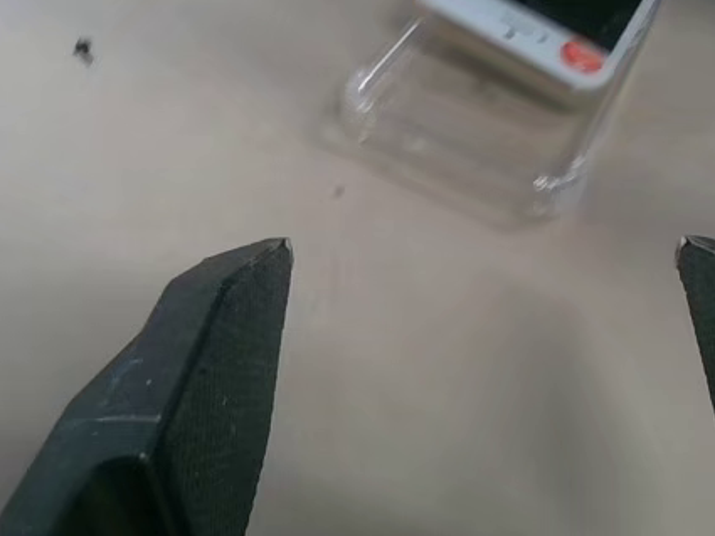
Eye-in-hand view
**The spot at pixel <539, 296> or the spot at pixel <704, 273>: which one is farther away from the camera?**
The spot at pixel <539, 296>

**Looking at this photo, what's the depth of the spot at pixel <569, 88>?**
163 mm

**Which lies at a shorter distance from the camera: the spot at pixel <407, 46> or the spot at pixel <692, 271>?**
The spot at pixel <692, 271>

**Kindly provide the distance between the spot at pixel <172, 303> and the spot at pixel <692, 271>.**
72 mm

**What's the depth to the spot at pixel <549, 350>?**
126 mm

